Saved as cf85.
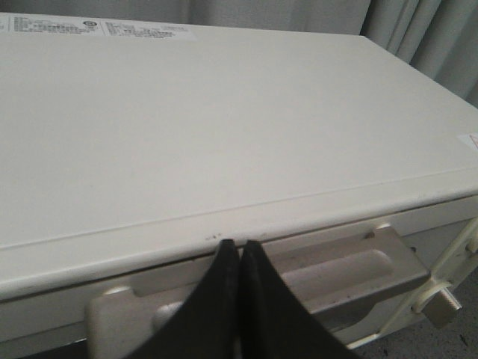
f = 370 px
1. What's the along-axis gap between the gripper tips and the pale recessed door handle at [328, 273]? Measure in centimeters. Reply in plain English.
Close to 1.4 cm.
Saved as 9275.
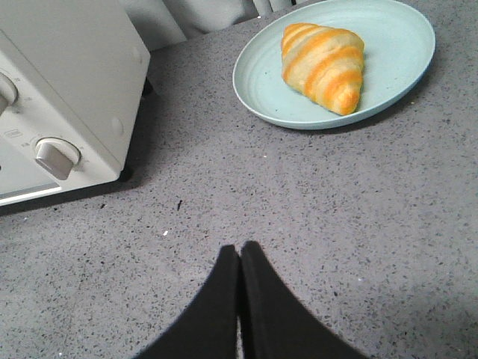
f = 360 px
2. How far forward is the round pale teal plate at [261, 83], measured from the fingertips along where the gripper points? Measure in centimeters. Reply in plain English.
Estimated 33.4 cm.
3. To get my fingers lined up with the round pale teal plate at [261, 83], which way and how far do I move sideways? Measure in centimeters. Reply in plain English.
My estimate is 2.7 cm right.
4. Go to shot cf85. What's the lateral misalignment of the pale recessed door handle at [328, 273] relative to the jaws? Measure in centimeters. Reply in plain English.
Close to 3.3 cm right.
